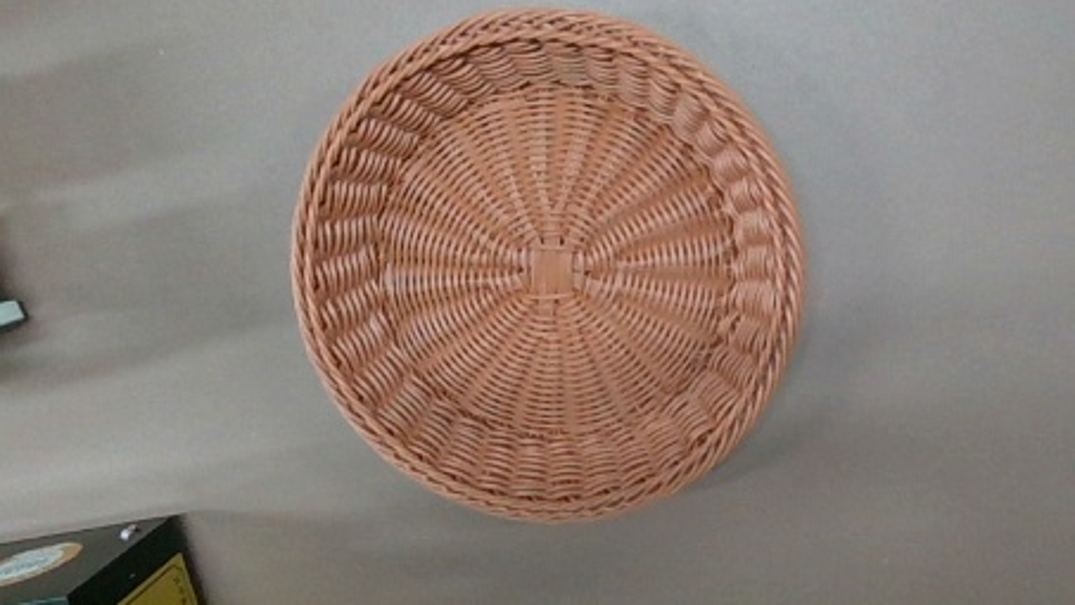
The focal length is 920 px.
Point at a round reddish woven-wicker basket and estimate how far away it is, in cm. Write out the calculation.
Location: (546, 262)
Endpoints: (433, 36), (662, 494)
Size in the image = sqrt((662 - 433)^2 + (494 - 36)^2) = 512 px
Physical size: about 28.9 cm
Depth = focal length * physical size / size in the image = 920 * 28.9 / 512 = 51.9 cm
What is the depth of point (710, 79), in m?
0.496
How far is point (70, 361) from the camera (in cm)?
59.2
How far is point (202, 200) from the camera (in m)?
0.569
